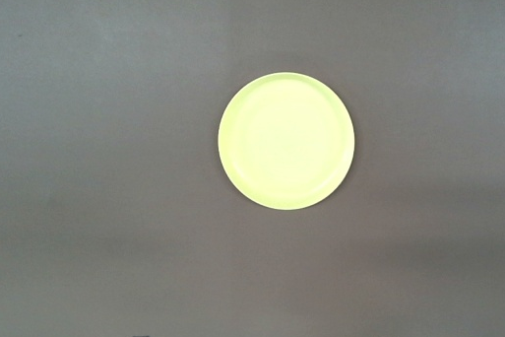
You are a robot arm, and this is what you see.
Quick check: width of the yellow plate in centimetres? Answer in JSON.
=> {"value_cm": 18.6}
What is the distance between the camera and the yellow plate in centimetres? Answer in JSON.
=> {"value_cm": 52.9}
